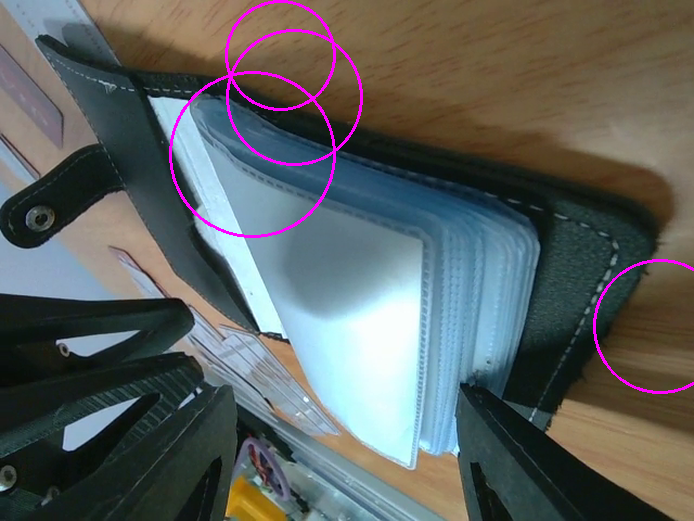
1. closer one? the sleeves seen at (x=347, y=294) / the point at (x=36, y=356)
the sleeves seen at (x=347, y=294)
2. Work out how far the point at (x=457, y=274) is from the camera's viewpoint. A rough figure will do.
0.06 m
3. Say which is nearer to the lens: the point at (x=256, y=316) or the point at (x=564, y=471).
the point at (x=564, y=471)
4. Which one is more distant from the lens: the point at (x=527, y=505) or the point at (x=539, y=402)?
the point at (x=539, y=402)
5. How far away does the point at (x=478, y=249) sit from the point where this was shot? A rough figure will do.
0.06 m
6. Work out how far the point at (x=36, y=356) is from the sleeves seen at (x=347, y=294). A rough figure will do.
0.15 m
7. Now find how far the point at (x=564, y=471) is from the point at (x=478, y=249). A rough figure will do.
0.03 m
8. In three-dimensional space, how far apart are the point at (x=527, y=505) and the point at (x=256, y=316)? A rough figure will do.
0.12 m
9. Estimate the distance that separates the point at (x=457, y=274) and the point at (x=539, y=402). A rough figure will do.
0.04 m
